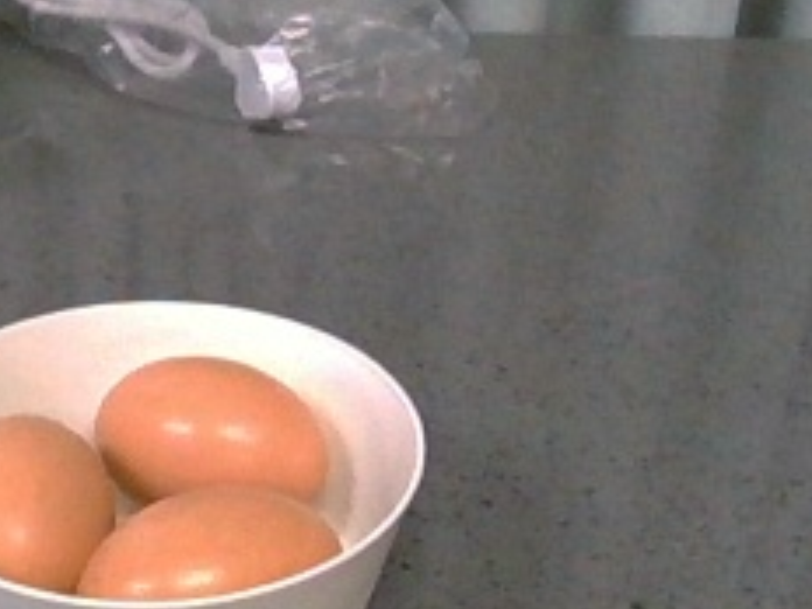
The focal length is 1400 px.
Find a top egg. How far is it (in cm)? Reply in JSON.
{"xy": [194, 421], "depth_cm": 32.7}
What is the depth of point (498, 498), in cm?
36.6
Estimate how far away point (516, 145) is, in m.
0.59
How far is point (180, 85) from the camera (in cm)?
62.3
